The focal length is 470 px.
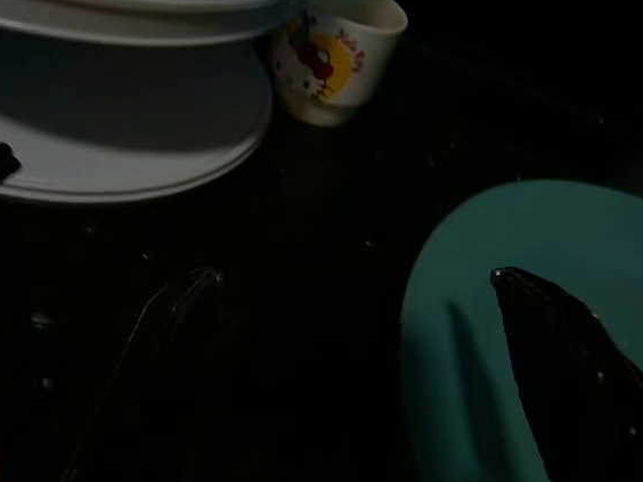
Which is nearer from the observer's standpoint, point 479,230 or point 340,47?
point 479,230

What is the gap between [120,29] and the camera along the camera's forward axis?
0.14 m

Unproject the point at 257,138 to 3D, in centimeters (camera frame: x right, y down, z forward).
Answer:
(-4.1, -6.4, 28.5)

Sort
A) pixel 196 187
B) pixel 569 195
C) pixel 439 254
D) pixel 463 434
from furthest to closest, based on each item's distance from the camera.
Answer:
pixel 196 187
pixel 569 195
pixel 439 254
pixel 463 434

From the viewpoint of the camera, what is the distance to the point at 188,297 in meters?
0.09

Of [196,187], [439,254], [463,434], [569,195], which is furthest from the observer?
[196,187]

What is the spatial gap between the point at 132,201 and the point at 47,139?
51 mm

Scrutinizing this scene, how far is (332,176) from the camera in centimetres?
30.8

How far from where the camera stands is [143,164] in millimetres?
238

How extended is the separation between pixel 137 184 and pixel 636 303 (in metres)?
0.24

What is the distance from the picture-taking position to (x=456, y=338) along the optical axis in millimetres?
140

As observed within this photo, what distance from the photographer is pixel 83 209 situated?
229 mm

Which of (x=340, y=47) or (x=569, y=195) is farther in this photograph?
(x=340, y=47)

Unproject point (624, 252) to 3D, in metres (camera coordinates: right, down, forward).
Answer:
(0.137, 0.005, 0.207)

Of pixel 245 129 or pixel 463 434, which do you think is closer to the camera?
pixel 463 434

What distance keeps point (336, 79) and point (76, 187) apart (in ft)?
0.58

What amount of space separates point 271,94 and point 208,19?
171 millimetres

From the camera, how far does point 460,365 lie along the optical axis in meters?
0.13

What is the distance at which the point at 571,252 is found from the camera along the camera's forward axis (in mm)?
200

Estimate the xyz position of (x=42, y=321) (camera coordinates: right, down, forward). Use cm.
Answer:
(-11.3, 3.3, 18.7)

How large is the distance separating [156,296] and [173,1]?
3.77 inches

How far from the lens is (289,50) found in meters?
0.31

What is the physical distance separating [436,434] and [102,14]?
148 millimetres
